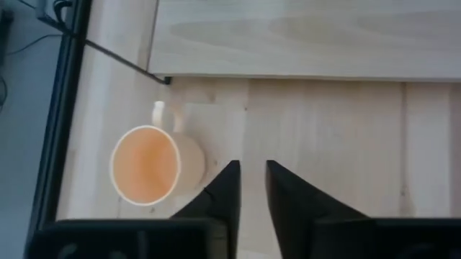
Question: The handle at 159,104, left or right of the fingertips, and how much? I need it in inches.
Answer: 3.8 in to the left.

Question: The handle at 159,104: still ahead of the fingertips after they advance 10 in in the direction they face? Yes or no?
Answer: No.

